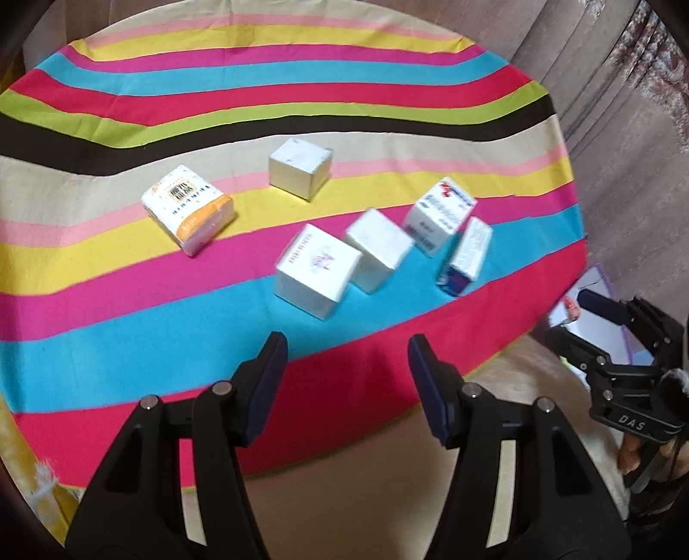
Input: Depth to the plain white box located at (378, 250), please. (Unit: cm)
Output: 17.1
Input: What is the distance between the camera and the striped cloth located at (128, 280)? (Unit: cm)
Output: 15.6
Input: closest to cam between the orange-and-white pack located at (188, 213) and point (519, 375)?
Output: orange-and-white pack located at (188, 213)
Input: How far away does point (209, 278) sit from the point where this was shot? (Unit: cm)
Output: 17.7
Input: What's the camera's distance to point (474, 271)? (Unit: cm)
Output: 19.7
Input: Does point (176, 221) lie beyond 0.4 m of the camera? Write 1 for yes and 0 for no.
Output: 0
